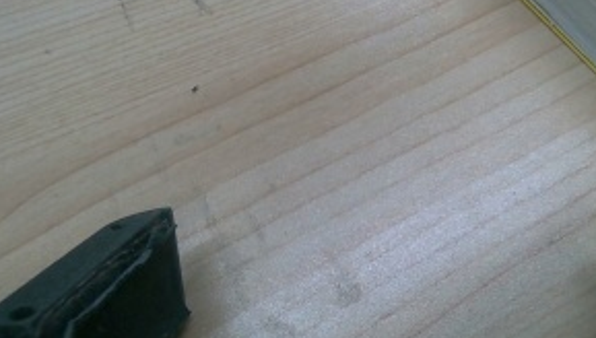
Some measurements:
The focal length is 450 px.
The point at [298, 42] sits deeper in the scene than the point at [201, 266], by 28 millimeters.
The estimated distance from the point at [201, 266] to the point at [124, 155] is 38 millimeters.
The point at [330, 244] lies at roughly 103 millimeters from the camera.
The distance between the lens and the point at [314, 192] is 110 millimeters.
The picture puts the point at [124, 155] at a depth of 121 millimeters.
